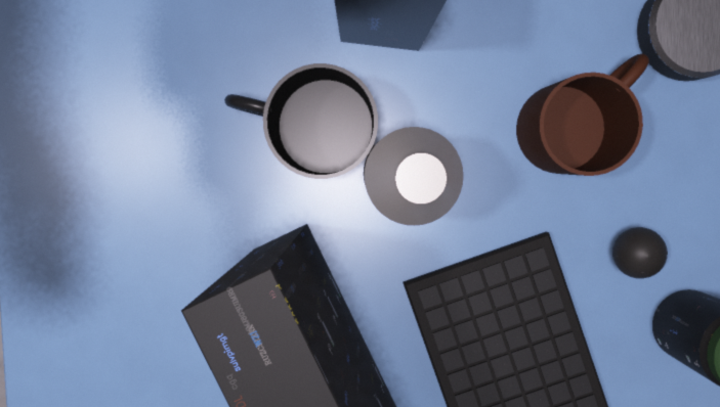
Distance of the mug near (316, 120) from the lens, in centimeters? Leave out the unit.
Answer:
63.7
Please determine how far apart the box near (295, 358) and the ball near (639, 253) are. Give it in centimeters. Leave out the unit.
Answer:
34.4
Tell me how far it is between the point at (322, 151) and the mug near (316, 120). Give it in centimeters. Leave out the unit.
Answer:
2.7
